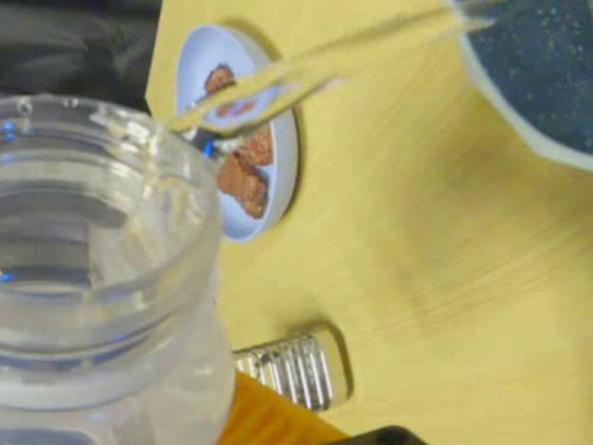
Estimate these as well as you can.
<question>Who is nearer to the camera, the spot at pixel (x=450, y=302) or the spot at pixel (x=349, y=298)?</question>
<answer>the spot at pixel (x=450, y=302)</answer>
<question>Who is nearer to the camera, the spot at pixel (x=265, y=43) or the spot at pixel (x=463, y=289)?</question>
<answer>the spot at pixel (x=463, y=289)</answer>
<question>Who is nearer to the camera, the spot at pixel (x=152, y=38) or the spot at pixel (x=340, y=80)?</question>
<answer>the spot at pixel (x=340, y=80)</answer>
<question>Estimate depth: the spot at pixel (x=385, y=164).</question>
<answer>about 31 cm</answer>
